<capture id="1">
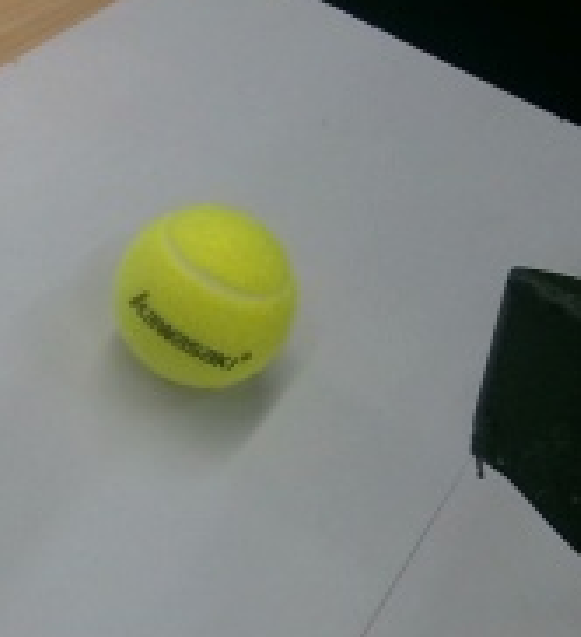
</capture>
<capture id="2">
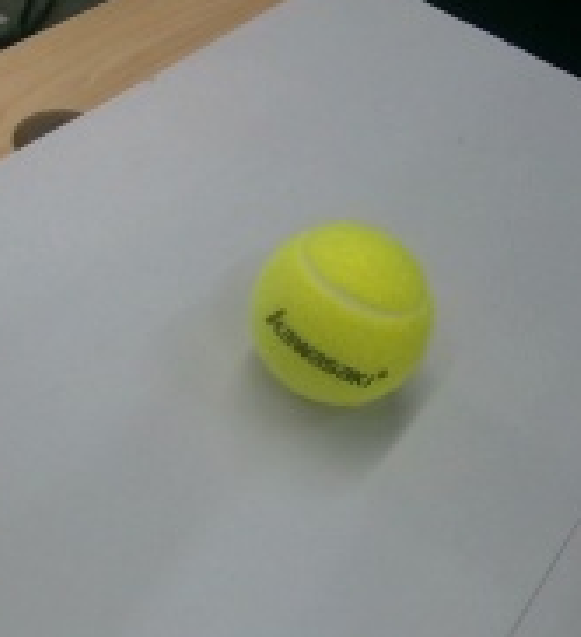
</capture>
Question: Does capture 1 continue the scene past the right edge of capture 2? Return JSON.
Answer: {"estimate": "yes"}

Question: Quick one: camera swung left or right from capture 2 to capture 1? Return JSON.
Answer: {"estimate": "right"}

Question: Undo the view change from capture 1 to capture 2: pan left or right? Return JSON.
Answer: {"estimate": "right"}

